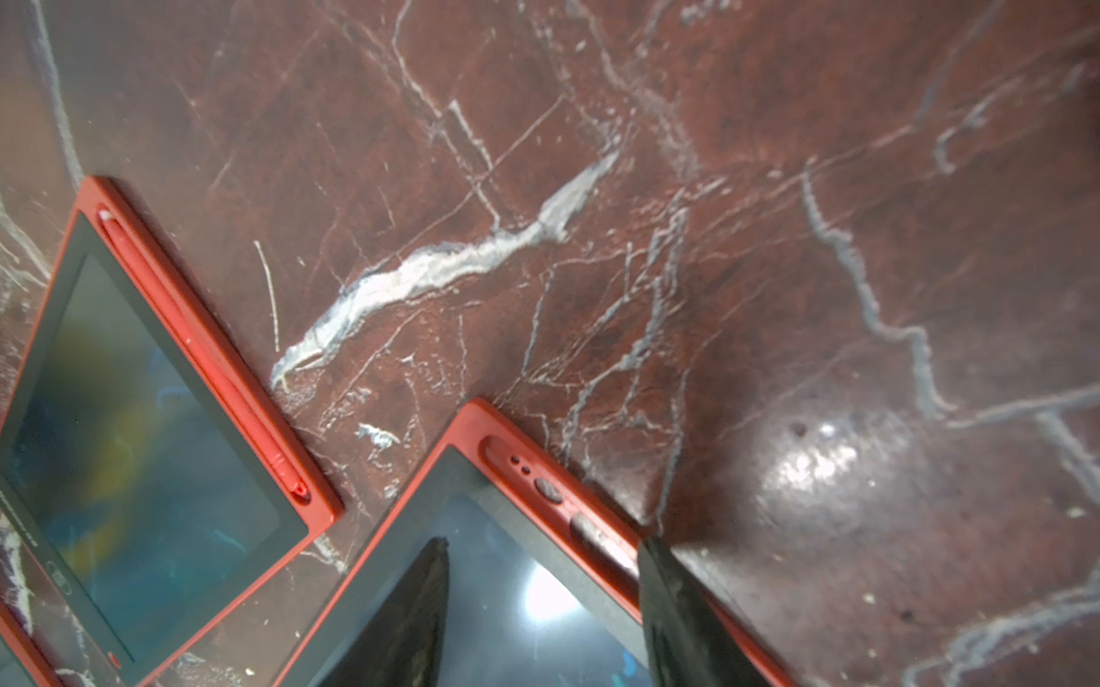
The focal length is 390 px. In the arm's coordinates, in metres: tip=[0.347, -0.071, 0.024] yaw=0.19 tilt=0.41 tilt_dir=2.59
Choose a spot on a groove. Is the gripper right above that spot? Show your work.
Groove: pixel (547, 491)
Spot straight below the gripper: (554, 531)
Error right in the image: about -0.002 m
Error up in the image: about 0.010 m
Image right, in the arm's axes = (cos(yaw), sin(yaw)) = (cos(0.19), sin(0.19)) = (0.982, 0.189)
Image up, in the arm's axes = (-sin(yaw), cos(yaw)) = (-0.189, 0.982)
Move = error right * image right + error up * image up = -0.002 * (0.982, 0.189) + 0.010 * (-0.189, 0.982) = (-0.004, 0.009) m
Goal = tip + move = (0.347, -0.071) + (-0.004, 0.009) = (0.343, -0.062) m
Length of the move = sqrt((-0.004)^2 + 0.009^2) = 0.010 m
Lined up (within 0.02 m)? 0.010 < 0.02, so yes
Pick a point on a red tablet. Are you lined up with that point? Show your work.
Red tablet: pixel (511, 619)
Spot straight below the gripper: (554, 531)
Error right in the image: about -0.013 m
Error up in the image: about -0.032 m
Image right, in the arm's axes = (cos(yaw), sin(yaw)) = (cos(0.19), sin(0.19)) = (0.982, 0.189)
Image up, in the arm's axes = (-sin(yaw), cos(yaw)) = (-0.189, 0.982)
Move = error right * image right + error up * image up = -0.013 * (0.982, 0.189) + (-0.032) * (-0.189, 0.982) = (-0.007, -0.034) m
Goal = tip + move = (0.347, -0.071) + (-0.007, -0.034) = (0.340, -0.105) m
Length of the move = sqrt((-0.007)^2 + (-0.034)^2) = 0.035 m
Lined up (within 0.02 m)? 0.035 >= 0.02, so no
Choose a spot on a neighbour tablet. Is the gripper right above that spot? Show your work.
Neighbour tablet: pixel (149, 445)
Spot straight below the gripper: (554, 531)
Error right in the image: about -0.175 m
Error up in the image: about -0.005 m, after correcting for the viewing angle (in raw pixels, the point is above the landing spot)
Image right, in the arm's axes = (cos(yaw), sin(yaw)) = (cos(0.19), sin(0.19)) = (0.982, 0.189)
Image up, in the arm's axes = (-sin(yaw), cos(yaw)) = (-0.189, 0.982)
Move = error right * image right + error up * image up = -0.175 * (0.982, 0.189) + (-0.005) * (-0.189, 0.982) = (-0.171, -0.038) m
Goal = tip + move = (0.347, -0.071) + (-0.171, -0.038) = (0.176, -0.109) m
Length of the move = sqrt((-0.171)^2 + (-0.038)^2) = 0.175 m
Lined up (within 0.02 m)? 0.175 >= 0.02, so no
